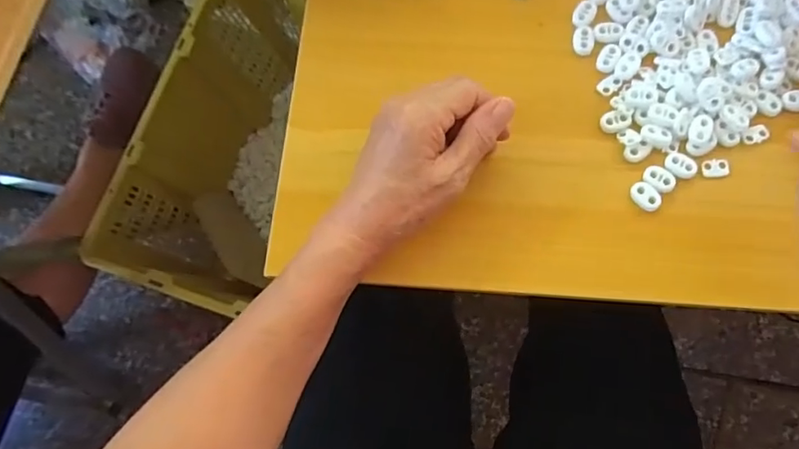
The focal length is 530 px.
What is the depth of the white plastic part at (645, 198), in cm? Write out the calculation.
Opposite edges: (633, 184), (658, 209)
True size ≈ 2.4 cm
Size in pixels = √((658 − 633)² + (209 − 184)²) = 35 px
Depth = focal length × true size ÷ size in pixels = 530 × 2.4 ÷ 35 = 36.3 cm
